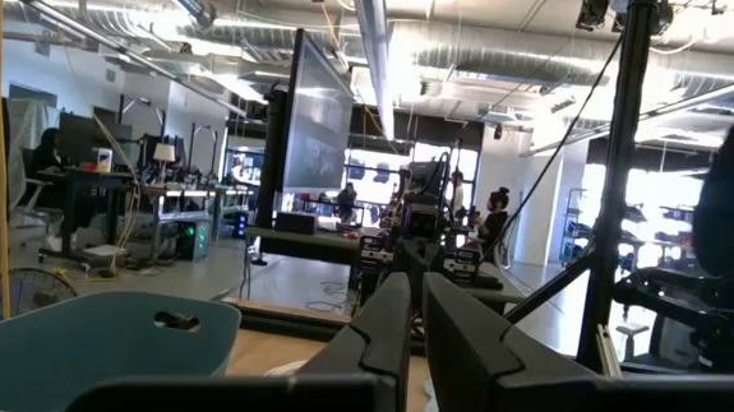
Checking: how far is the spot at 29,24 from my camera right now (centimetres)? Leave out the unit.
297.0

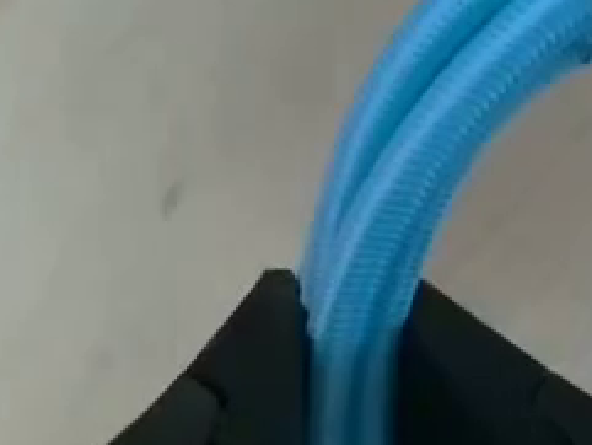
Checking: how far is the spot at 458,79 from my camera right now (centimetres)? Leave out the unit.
8.1

